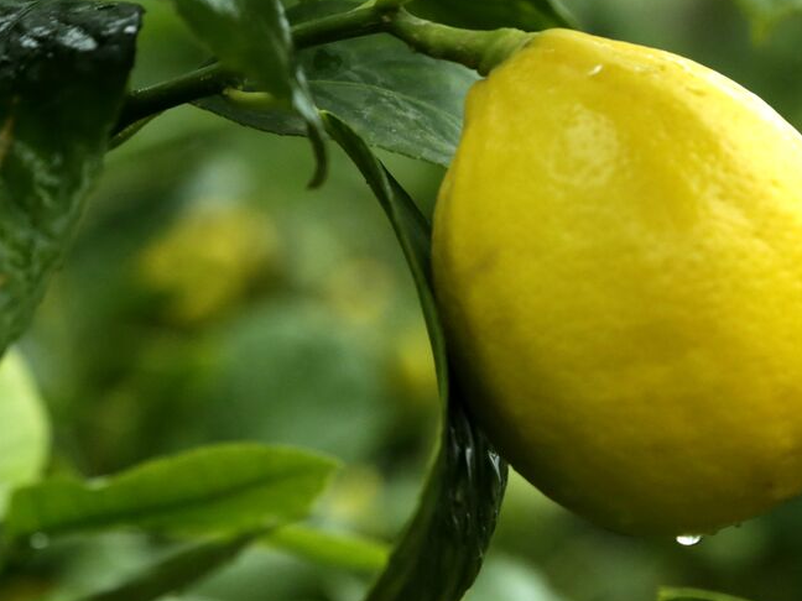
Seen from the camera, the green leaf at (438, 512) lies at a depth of 386 mm.
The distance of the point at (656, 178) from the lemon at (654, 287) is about 18 mm.
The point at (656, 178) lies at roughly 386 mm from the camera.
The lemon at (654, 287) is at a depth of 383 mm.
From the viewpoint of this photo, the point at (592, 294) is 384 mm away.
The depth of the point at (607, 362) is 385 mm.
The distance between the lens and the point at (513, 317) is 389 mm.
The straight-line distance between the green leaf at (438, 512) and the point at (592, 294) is 43 mm.
